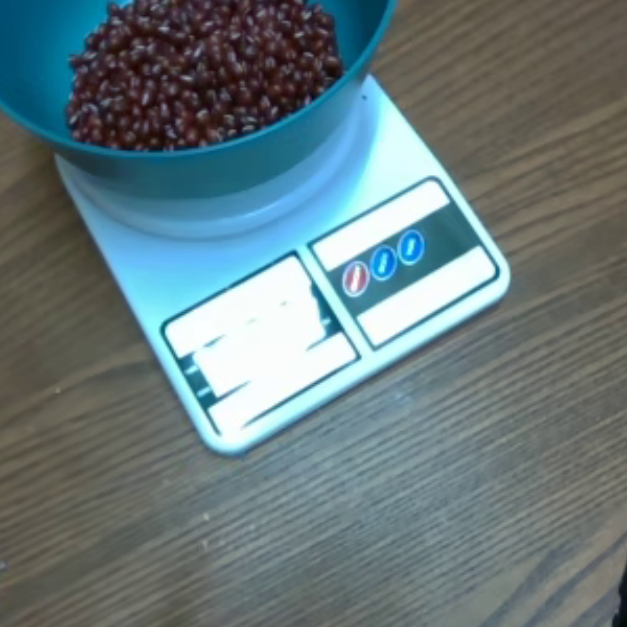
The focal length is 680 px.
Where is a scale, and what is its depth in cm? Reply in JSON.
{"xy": [295, 279], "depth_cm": 29.4}
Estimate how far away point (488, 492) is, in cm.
28.2
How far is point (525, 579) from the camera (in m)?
0.270
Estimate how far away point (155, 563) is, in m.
0.276
